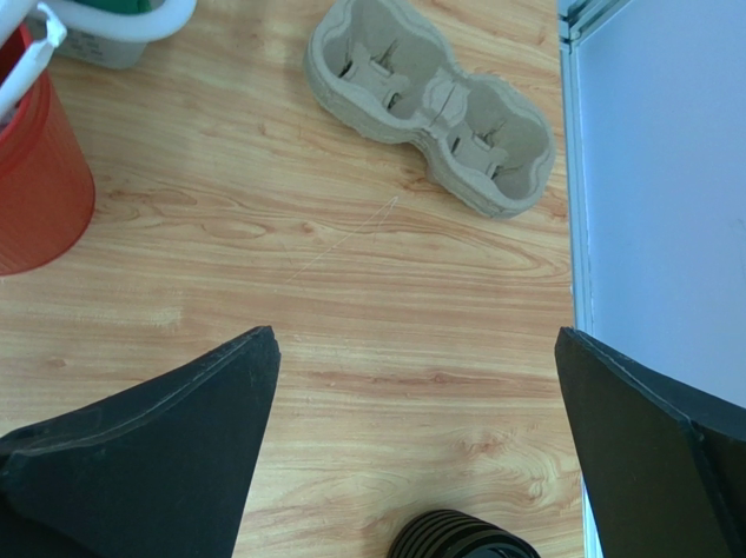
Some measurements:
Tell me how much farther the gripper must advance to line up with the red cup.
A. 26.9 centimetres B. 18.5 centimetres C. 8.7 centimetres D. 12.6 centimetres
C
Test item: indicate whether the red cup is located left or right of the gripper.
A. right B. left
B
